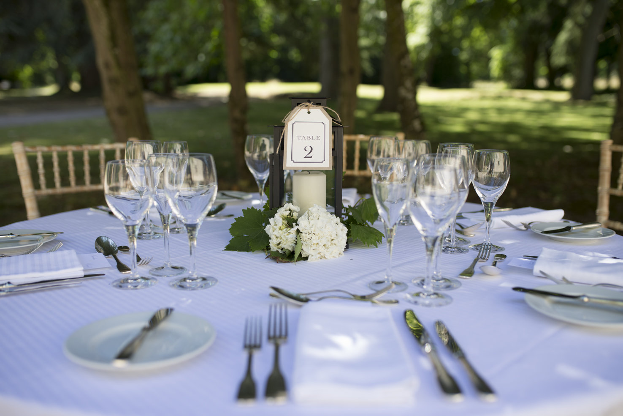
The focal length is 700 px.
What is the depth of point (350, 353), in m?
0.762
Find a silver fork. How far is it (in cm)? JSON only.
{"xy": [277, 340], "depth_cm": 80.8}
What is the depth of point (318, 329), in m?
0.804
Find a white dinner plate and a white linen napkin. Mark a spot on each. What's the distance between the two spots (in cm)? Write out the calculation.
White dinner plate: at (153, 347), depth ≈ 78.3 cm
White linen napkin: at (350, 357), depth ≈ 75.5 cm
Difference in the image plane ≈ 21.8 cm
Depth difference = 78.3 - 75.5 = 2.8 cm
Total distance = sqrt(difference in the image plane^2 + depth difference^2) = sqrt(21.8^2 + 2.8^2) = 22.0 cm
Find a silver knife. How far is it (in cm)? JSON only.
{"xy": [434, 357], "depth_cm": 76.8}
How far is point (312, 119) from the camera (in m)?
1.175
